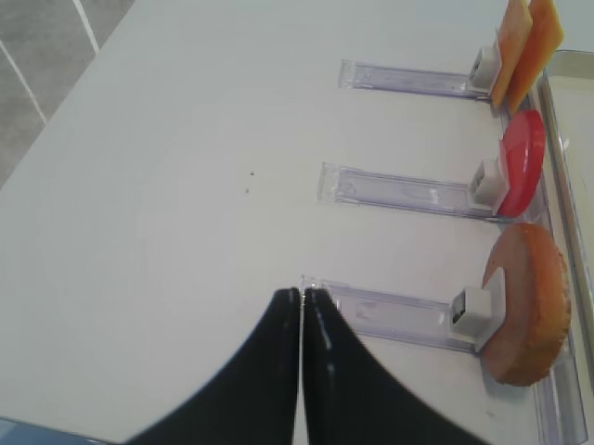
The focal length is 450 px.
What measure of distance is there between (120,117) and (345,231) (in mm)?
237

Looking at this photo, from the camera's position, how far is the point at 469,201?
0.35 m

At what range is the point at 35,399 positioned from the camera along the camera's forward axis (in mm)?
292

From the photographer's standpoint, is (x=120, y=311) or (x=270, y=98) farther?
(x=270, y=98)

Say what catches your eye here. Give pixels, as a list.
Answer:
- clear holder (390, 314)

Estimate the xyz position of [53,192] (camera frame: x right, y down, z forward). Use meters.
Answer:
(-0.202, -0.008, 0.378)

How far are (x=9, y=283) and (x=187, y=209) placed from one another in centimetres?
13.6

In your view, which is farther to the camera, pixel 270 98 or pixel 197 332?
pixel 270 98

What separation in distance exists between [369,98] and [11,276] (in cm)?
32.7

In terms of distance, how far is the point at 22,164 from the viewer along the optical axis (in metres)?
0.40

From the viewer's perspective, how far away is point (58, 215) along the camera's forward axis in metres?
0.36

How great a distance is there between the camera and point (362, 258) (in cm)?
33.0

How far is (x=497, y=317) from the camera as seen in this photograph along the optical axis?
25.4 centimetres

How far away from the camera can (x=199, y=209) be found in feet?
1.18

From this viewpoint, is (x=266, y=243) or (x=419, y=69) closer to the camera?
(x=266, y=243)

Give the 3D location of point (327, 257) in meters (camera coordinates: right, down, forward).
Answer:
(0.021, 0.041, 0.332)

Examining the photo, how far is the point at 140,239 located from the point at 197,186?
0.200 feet

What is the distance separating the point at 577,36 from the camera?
1.508ft
